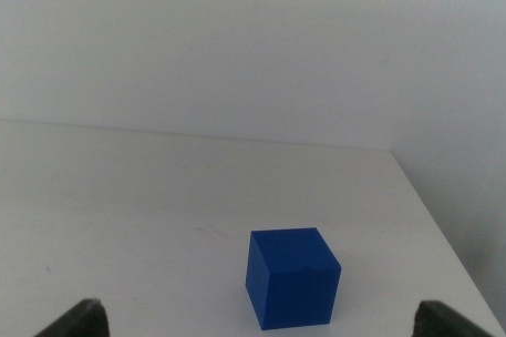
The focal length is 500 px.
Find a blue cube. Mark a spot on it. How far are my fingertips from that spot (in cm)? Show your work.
Where the fingertips would meet: pixel (265, 332), depth ≈ 11.9 cm
Blue cube: pixel (292, 265), depth ≈ 33.2 cm
Forward = object depth - fingertip depth = 33.2 - 11.9 = 21.3 cm
Right of the fingertips ≈ 3.0 cm
Down from the fingertips ≈ 1.3 cm
Total distance = √(forward² + right² + down²) = √(21.3² + 3.0² + 1.3²) = 21.5 cm
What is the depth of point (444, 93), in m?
0.62
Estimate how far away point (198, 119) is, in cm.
64.0
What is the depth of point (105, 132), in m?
0.62
